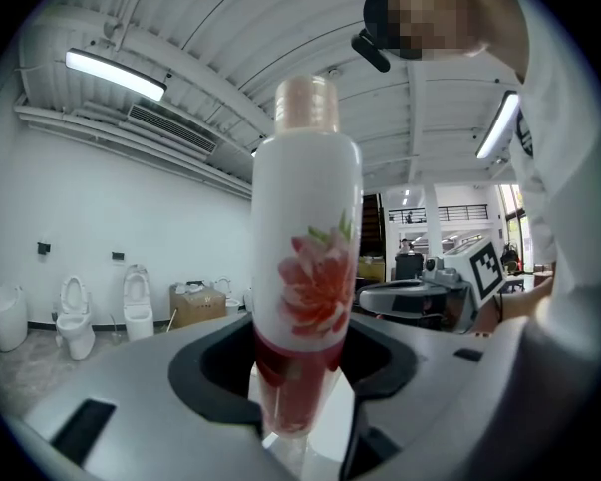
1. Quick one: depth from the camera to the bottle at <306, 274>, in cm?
5.3 centimeters
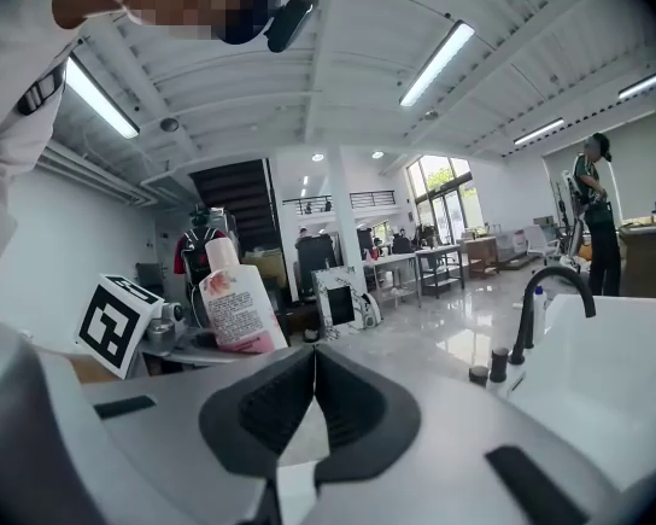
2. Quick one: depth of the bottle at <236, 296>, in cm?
15.9 centimeters
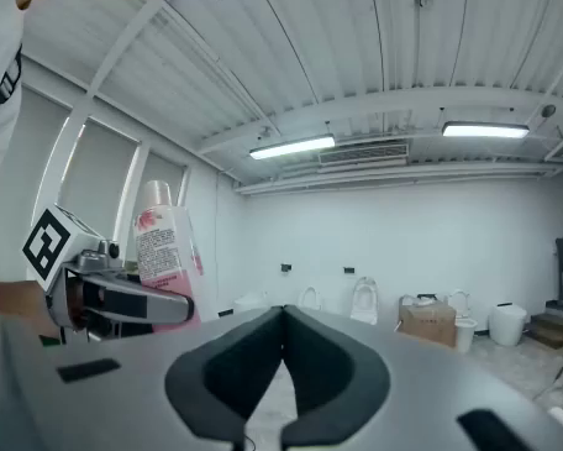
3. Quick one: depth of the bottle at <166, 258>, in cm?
16.5 centimeters
